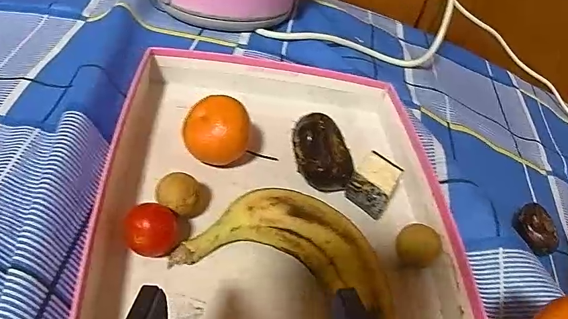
Query: Zoomed in at the top of this image and scrolling down, which of the small red fruit at <150, 226> or the dark fruit at <322, 157> comes into view first?
[1] the dark fruit
[2] the small red fruit
Result: [1] the dark fruit
Query: Would nudging the dark fruit at <322, 157> rightward in the camera's view give it more room from the small red fruit at <150, 226>?
[1] no
[2] yes
Result: [2] yes
Query: If the camera pans left, does the small red fruit at <150, 226> leave the frame earlier or later than whatever is at the centre right now?
[1] later
[2] earlier
Result: [1] later
